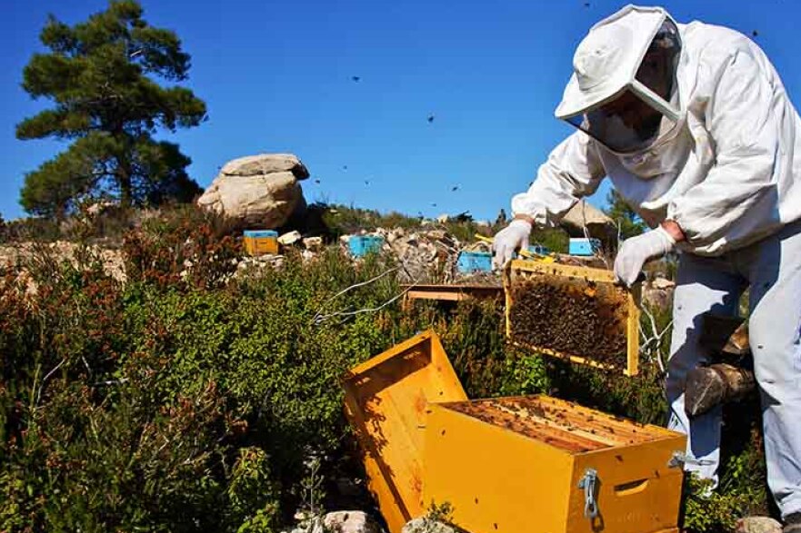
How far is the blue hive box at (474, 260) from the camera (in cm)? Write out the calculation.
Edge pixels: (456, 262), (491, 262)
Actual span ≈ 41.8 cm
Span in pixels = 491 - 456 = 35 px
Focal length ≈ 750 px
Depth = focal length × actual span / span in pixels = 750 × 41.8 / 35 = 895.7 cm
